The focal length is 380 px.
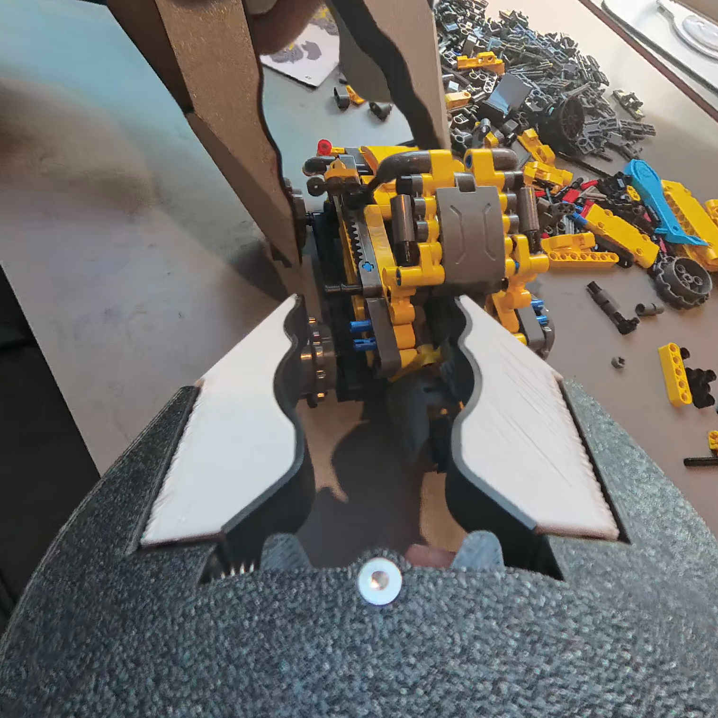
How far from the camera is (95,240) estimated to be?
0.202 metres

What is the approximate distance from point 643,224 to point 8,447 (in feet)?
1.518

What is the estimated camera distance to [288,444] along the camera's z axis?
0.257 ft

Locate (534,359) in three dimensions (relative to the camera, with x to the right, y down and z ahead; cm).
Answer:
(4.8, 0.0, 9.9)

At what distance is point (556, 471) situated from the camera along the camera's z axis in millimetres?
71

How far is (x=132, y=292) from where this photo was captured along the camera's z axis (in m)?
0.195

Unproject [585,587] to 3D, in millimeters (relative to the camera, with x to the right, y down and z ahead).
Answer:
(33, 32, 55)

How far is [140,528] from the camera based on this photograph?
66 millimetres

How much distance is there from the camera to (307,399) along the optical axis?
0.586 feet

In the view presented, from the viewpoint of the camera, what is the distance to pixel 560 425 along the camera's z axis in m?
0.080

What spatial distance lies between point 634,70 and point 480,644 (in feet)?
1.744

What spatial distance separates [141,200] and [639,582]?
0.256 meters

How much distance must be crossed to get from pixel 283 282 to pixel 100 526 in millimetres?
159

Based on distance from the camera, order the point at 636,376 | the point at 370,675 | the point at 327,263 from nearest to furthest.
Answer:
1. the point at 370,675
2. the point at 327,263
3. the point at 636,376

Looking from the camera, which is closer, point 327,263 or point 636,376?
point 327,263

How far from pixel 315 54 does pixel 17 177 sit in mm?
214

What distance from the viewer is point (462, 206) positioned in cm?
12.8

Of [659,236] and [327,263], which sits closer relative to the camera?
[327,263]

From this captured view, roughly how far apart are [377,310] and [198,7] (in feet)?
0.359

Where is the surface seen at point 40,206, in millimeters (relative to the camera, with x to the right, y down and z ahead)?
(-163, -80, 203)

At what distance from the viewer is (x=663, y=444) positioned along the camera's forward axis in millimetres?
210

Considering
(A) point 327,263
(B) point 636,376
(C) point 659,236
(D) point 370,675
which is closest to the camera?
(D) point 370,675
